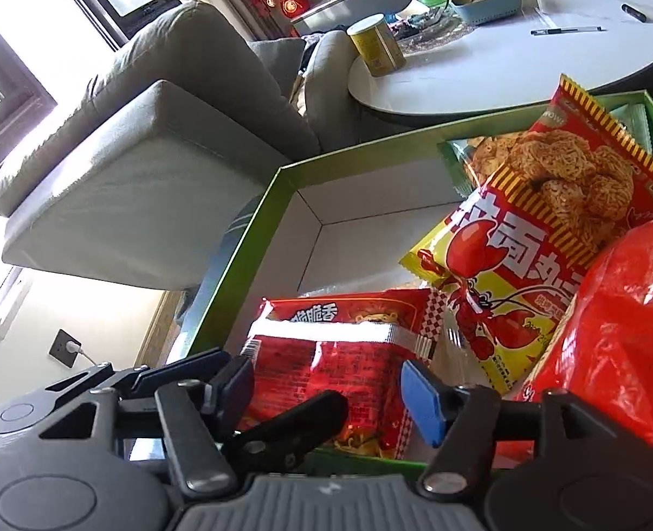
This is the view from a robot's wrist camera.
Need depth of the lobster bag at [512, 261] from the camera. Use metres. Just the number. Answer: 0.169
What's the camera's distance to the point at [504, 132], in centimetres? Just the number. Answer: 22.3
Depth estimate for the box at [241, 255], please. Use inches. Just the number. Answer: 10.5
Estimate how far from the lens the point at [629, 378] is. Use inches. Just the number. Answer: 3.2
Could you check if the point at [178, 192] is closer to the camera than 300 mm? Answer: Nope
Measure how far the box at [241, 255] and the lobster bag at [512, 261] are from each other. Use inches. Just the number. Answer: 6.8
